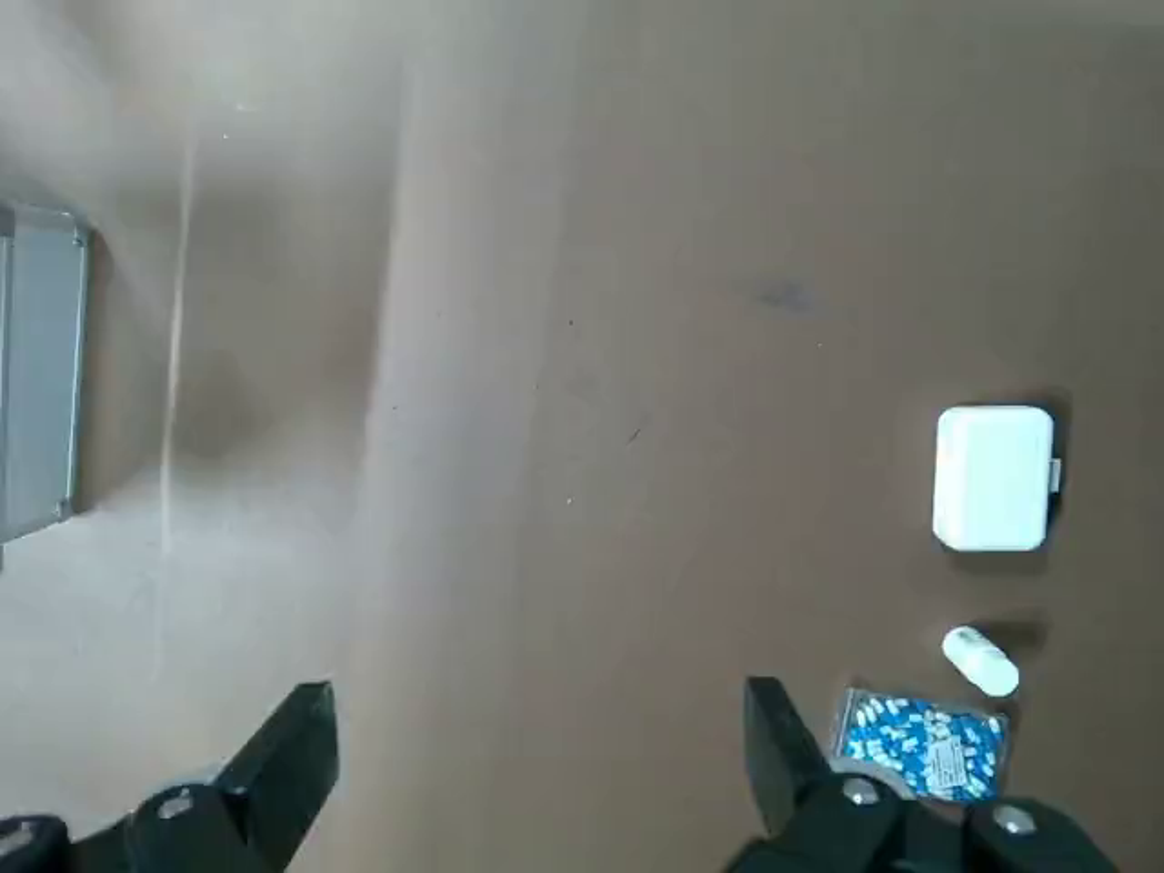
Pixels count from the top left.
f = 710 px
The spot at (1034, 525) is 4cm above the table.
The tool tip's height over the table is 41cm.
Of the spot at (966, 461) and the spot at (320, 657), the spot at (320, 657) is lower.
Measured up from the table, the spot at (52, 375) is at 3cm.
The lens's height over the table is 55cm.
